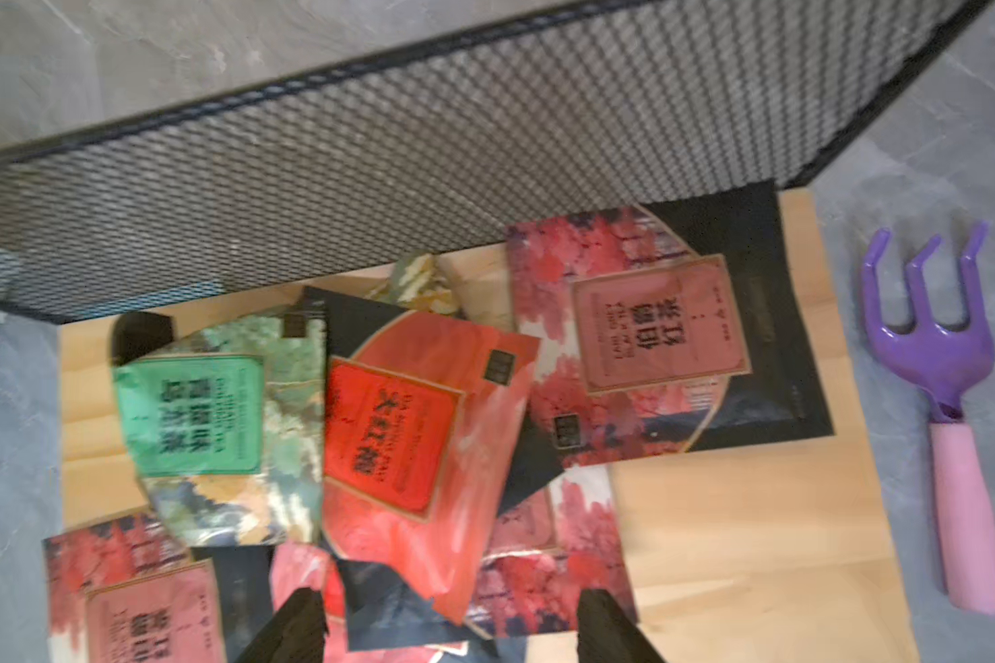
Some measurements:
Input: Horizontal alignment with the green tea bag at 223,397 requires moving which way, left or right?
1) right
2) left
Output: 2
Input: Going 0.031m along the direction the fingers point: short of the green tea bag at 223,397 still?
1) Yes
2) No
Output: 1
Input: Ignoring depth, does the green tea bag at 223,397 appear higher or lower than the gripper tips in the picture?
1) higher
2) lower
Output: 1
